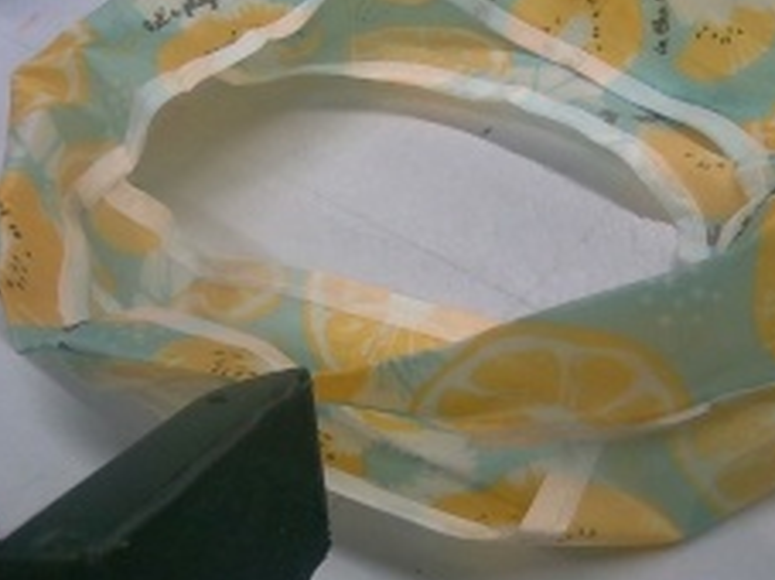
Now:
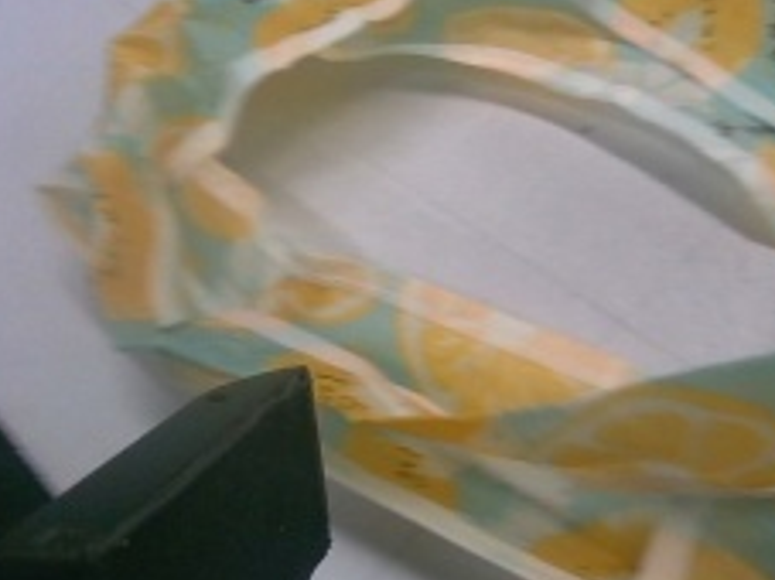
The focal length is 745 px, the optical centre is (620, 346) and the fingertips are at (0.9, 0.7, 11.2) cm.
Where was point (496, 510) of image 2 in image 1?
[406, 477]
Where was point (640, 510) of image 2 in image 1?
[538, 462]
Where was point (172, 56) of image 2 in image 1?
[75, 84]
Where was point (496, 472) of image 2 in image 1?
[406, 446]
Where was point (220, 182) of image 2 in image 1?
[128, 200]
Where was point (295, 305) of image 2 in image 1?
[206, 307]
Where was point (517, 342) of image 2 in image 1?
[416, 319]
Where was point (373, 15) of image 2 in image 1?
[274, 33]
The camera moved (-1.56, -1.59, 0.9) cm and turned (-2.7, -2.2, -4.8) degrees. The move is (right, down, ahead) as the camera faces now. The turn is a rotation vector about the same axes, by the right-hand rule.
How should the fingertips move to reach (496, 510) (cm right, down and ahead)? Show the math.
Same point in image 1: (406, 477)
Lens distortion: small
Without the rotation = (406, 477) rotated by (2.7, 2.2, 4.8) degrees = (429, 423)
Parallax in y = 423 − 510 = -87 px
Pixels from centre = 423 − 346 = 77 px
Depth = (focal length × move down − pixels from centre × move ahead) ÷ parallax = (745 × (-1.59) − 77 × 0.9) ÷ (-87) = (-1184.55 − 69.3) ÷ (-87) = -1253.85 ÷ (-87) = 14.4 cm
Right of the camera = (x − centre x) × depth ÷ focal length = (496 − 620) × 14.4 ÷ 745 = -2.4 cm
Down from the camera = (y − centre y) × depth ÷ focal length = (510 − 346) × 14.4 ÷ 745 = 3.2 cm
Offset = (right, down, depth) − fingertips = (-2.4, 3.2, 14.4) − (0.9, 0.7, 11.2) = (-3.3, 2.5, 3.2) cm
Between the fingers? no
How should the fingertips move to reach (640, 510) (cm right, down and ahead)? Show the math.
Same point in image 1: (538, 462)
Lens distortion: small
Without the rotation = (538, 462) rotated by (2.7, 2.2, 4.8) degrees = (559, 420)
Parallax in y = 420 − 510 = -90 px
Pixels from centre = 420 − 346 = 74 px
Depth = (focal length × move down − pixels from centre × move ahead) ÷ parallax = (745 × (-1.59) − 74 × 0.9) ÷ (-90) = (-1184.55 − 66.6) ÷ (-90) = -1251.15 ÷ (-90) = 13.9 cm
Right of the camera = (x − centre x) × depth ÷ focal length = (640 − 620) × 13.9 ÷ 745 = 0.4 cm
Down from the camera = (y − centre y) × depth ÷ focal length = (510 − 346) × 13.9 ÷ 745 = 3.1 cm
Offset = (right, down, depth) − fingertips = (0.4, 3.1, 13.9) − (0.9, 0.7, 11.2) = (-0.5, 2.4, 2.7) cm
Between the fingers? no
